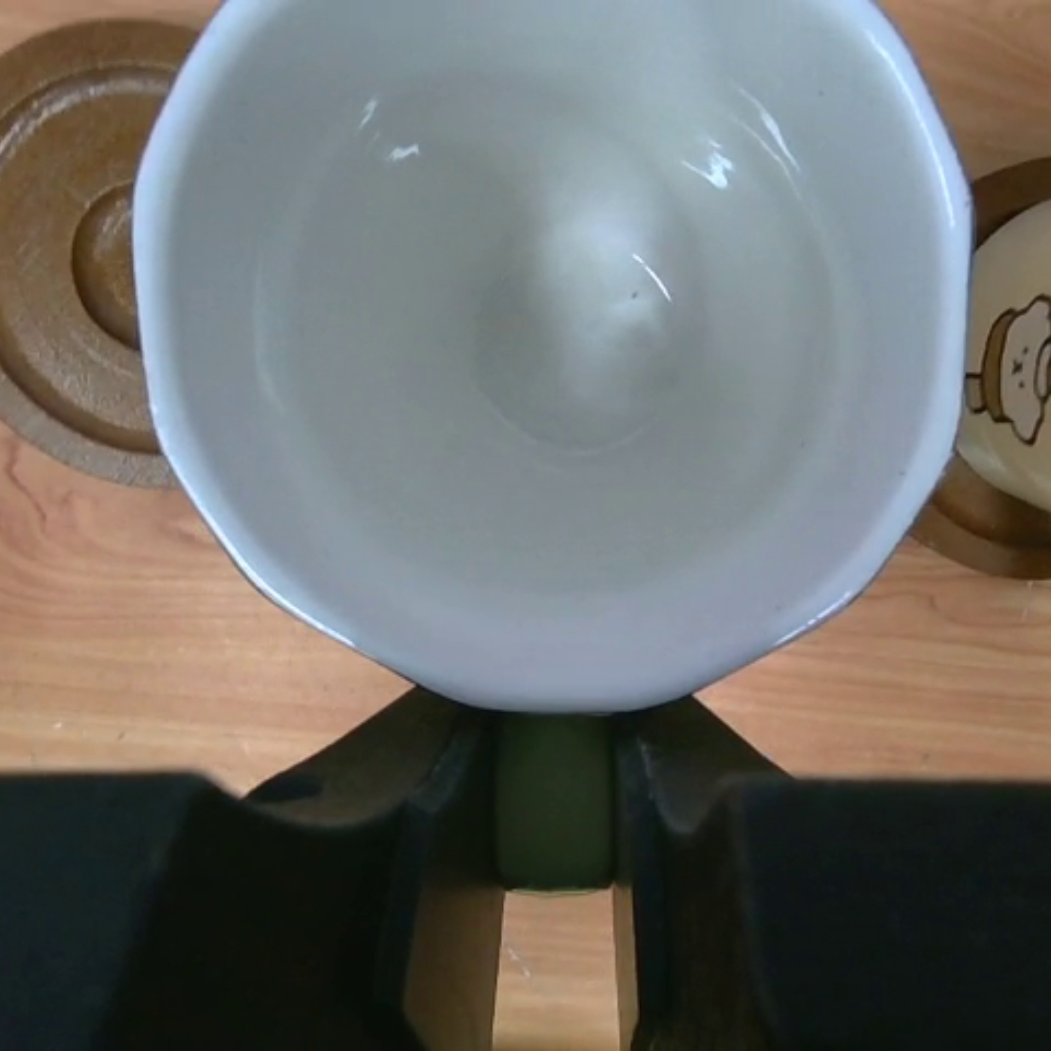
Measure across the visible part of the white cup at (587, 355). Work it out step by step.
Real size ≈ 8.1 cm
Edges: (145, 355), (962, 355)
Size in pixels = 962 - 145 = 817 px
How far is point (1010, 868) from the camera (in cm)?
3.1
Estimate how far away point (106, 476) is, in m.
0.217
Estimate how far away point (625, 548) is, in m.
0.101
